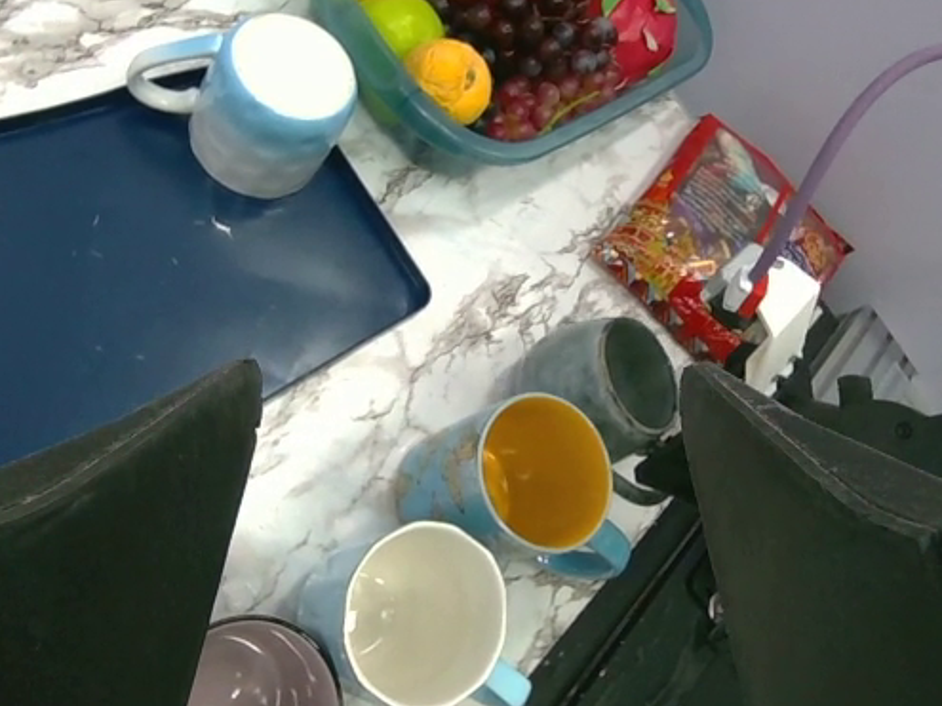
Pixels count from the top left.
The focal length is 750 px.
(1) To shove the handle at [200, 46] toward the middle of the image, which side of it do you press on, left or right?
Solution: left
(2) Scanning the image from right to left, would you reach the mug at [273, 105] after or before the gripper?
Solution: after
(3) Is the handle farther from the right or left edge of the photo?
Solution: right
